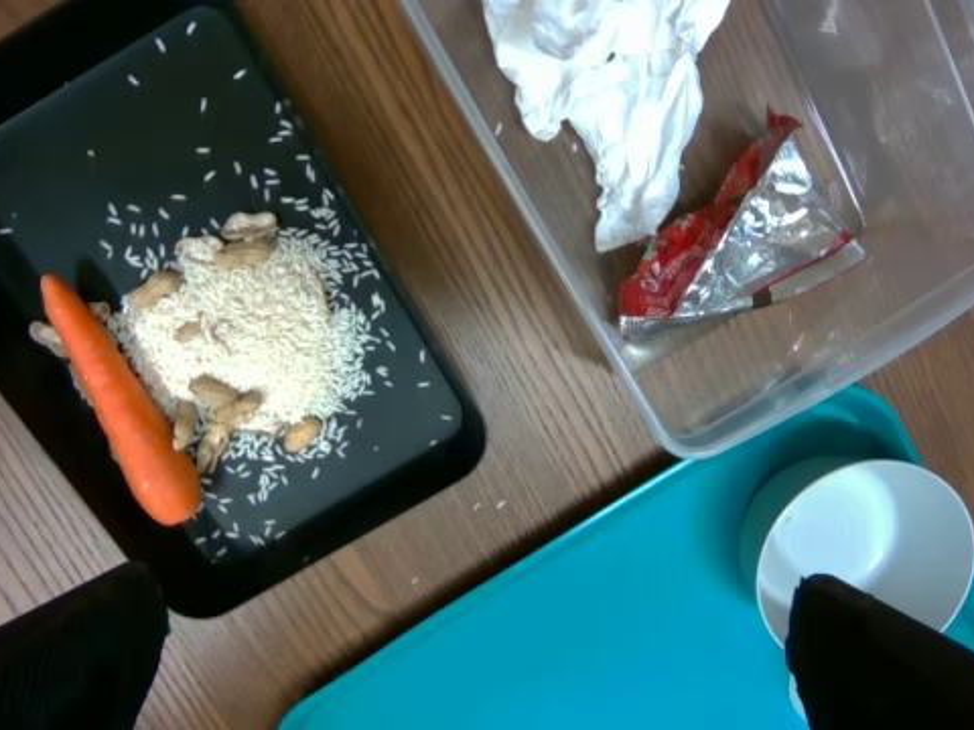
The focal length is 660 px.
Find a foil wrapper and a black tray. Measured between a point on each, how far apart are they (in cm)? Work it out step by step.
Foil wrapper: pixel (745, 254), depth ≈ 31.2 cm
Black tray: pixel (59, 130), depth ≈ 31.5 cm
Gap across the image ≈ 33.4 cm
Depth gap = 31.5 - 31.2 = 0.3 cm
Total distance = sqrt(gap across the image^2 + depth gap^2) = sqrt(33.4^2 + 0.3^2) = 33.4 cm
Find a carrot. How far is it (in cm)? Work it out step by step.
Pixel: (159, 469)
Opposite edges: (66, 284), (184, 520)
Size in the image = sqrt((184 - 66)^2 + (520 - 284)^2) = 264 px
Actual size ≈ 12.9 cm
Distance from the camera = focal length * actual size / size in the image = 660 * 12.9 / 264 = 32.2 cm
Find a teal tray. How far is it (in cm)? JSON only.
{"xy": [609, 637], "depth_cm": 39.0}
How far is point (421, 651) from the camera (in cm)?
38.2
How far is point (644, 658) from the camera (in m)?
0.394
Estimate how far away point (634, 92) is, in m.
0.306
